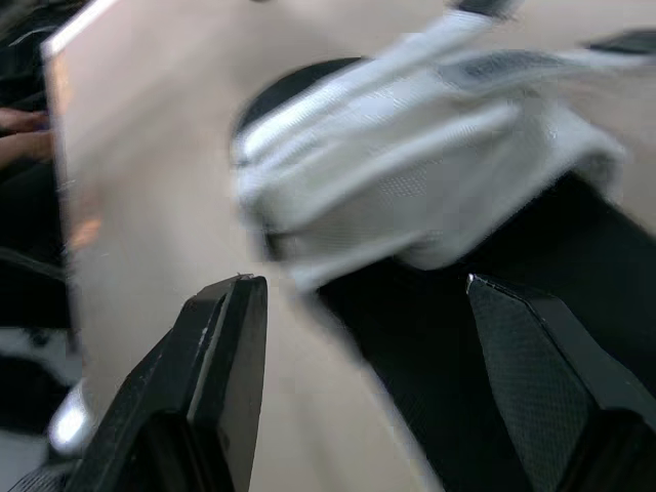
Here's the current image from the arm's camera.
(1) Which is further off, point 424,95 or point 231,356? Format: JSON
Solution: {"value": "point 424,95"}
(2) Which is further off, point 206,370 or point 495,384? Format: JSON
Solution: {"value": "point 495,384"}
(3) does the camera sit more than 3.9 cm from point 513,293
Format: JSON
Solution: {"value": true}
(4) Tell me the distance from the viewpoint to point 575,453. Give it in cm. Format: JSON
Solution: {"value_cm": 6.1}
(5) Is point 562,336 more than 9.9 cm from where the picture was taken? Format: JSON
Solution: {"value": false}
